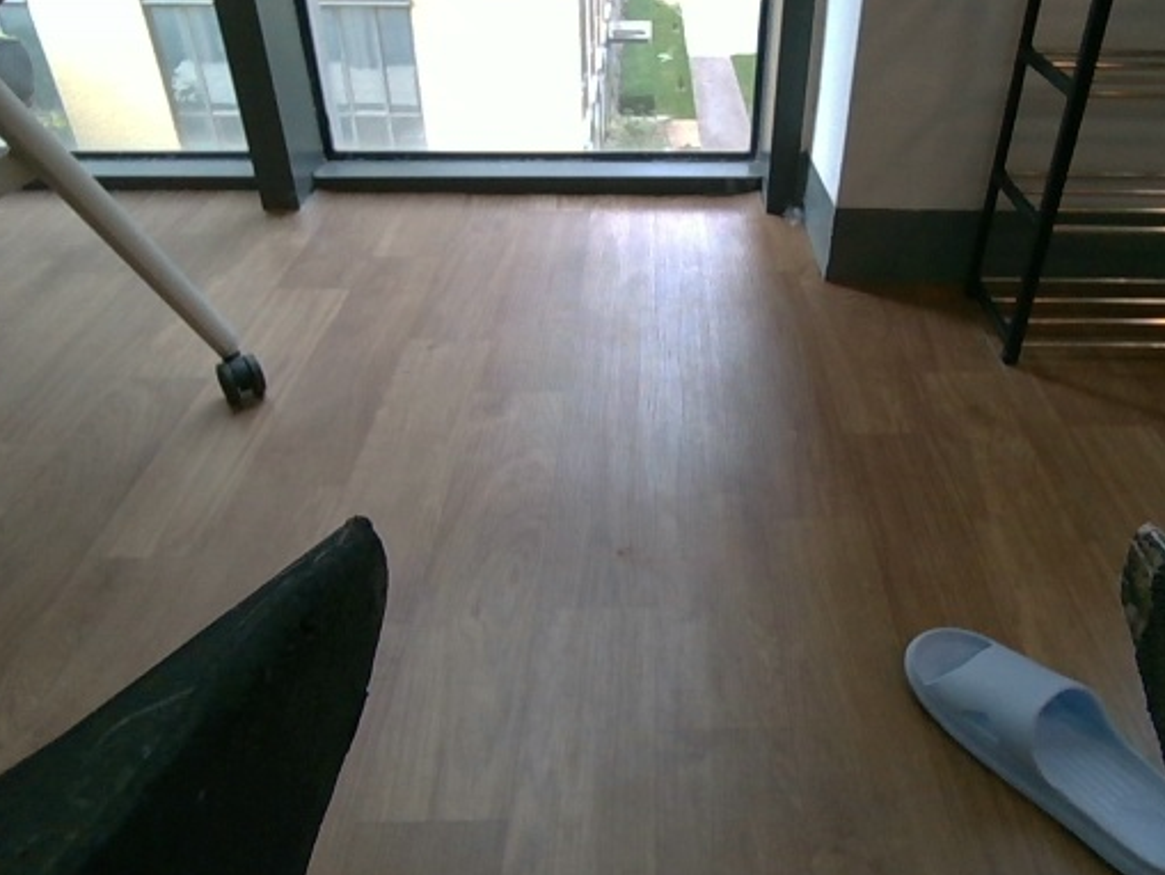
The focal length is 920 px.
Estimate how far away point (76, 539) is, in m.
0.779
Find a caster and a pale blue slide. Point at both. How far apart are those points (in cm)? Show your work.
Caster: pixel (241, 379), depth ~ 94.7 cm
Pale blue slide: pixel (1035, 724), depth ~ 59.9 cm
Difference in the image plane ~ 72.0 cm
Depth difference = 94.7 - 59.9 = 34.8 cm
Total distance = sqrt(difference in the image plane**2 + depth difference**2) = sqrt(72.0**2 + 34.8**2) = 80.0 cm
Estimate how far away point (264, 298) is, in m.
1.136
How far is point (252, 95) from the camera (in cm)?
136.6
